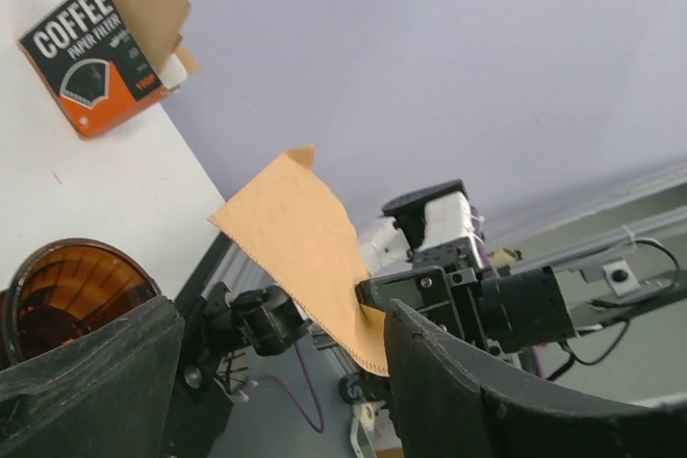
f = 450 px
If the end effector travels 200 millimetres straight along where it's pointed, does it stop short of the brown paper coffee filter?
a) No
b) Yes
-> a)
